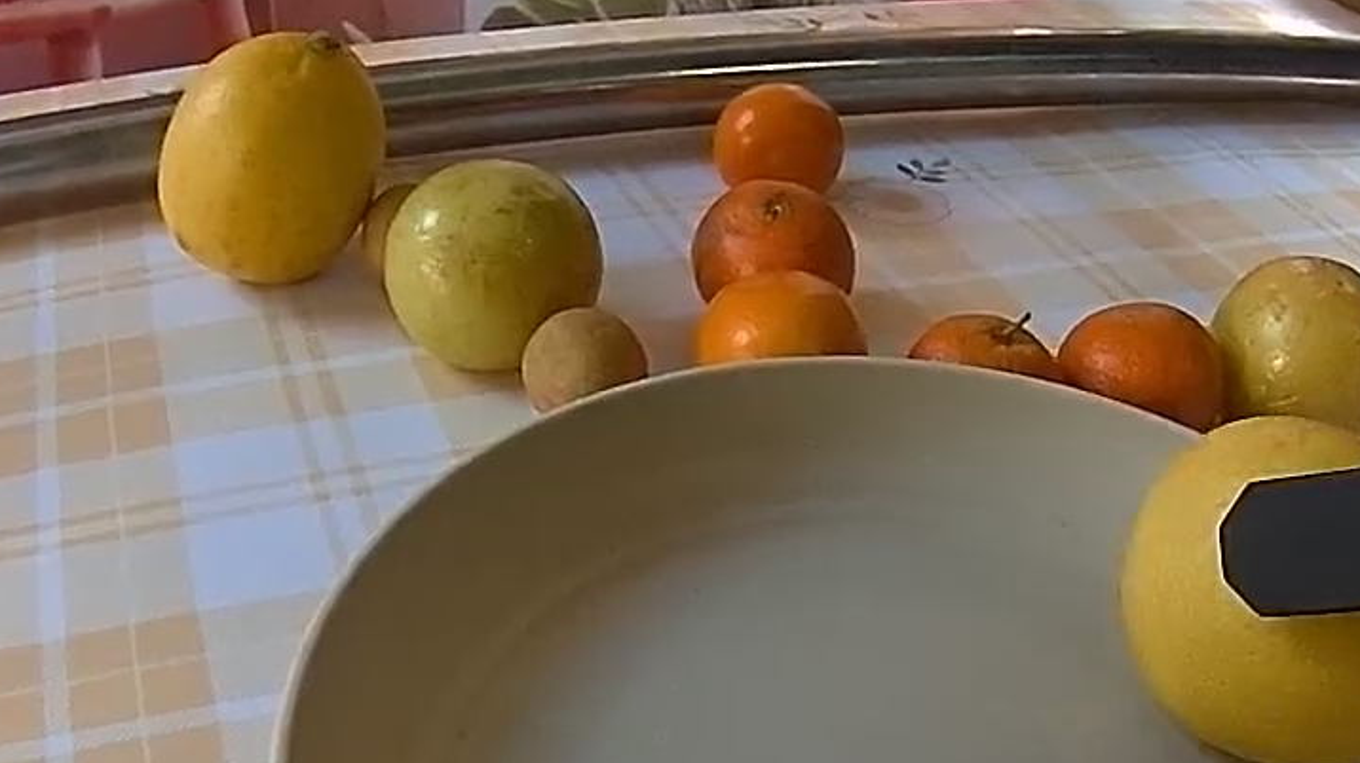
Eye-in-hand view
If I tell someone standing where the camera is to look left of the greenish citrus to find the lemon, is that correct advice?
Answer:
yes
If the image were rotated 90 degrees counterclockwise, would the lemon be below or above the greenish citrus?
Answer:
below
